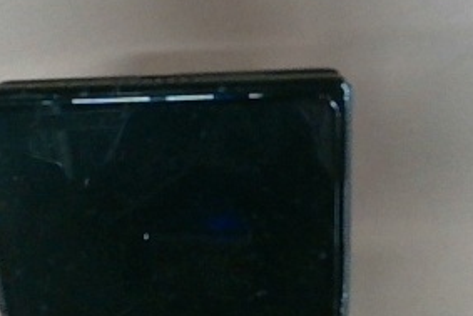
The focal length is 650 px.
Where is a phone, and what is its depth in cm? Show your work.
Position in the image: (166, 213)
Opposite edges: (0, 305), (345, 305)
Size in the image = 345 − 0 = 345 px
Physical size ≈ 6.9 cm
Distance from the camera = focal length × physical size / size in the image = 650 × 6.9 / 345 = 13.0 cm
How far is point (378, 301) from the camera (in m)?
0.212
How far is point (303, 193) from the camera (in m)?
0.121
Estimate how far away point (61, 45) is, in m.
0.189
